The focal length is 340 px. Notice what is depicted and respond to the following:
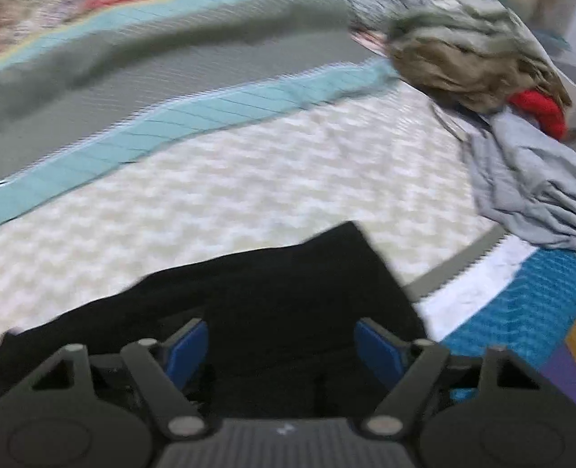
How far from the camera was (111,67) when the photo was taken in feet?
1.479

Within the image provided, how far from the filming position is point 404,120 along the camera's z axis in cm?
43.8

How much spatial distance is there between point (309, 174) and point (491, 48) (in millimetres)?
340

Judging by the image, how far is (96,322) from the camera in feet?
0.749

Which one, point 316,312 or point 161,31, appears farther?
point 161,31

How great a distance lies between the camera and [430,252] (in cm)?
31.4

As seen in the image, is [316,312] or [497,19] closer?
[316,312]

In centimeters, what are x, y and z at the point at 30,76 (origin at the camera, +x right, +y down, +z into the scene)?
(-42.1, -26.5, 38.6)

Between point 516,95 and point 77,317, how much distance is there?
1.957ft

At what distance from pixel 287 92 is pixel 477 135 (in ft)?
0.934

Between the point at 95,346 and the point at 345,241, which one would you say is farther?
the point at 345,241

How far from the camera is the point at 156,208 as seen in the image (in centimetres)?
33.1

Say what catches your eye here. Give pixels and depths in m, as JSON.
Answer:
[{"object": "grey garment", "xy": [537, 180], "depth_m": 0.311}, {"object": "black pants", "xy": [276, 294], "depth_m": 0.245}, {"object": "patterned bedspread", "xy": [187, 189], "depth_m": 0.345}]

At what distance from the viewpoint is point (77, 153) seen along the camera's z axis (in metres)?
0.382

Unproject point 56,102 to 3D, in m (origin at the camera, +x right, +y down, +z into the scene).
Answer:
(-0.379, -0.221, 0.427)

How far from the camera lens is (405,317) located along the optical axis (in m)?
0.247

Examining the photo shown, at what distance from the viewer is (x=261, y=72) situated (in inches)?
19.45

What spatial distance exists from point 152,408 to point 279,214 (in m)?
0.278
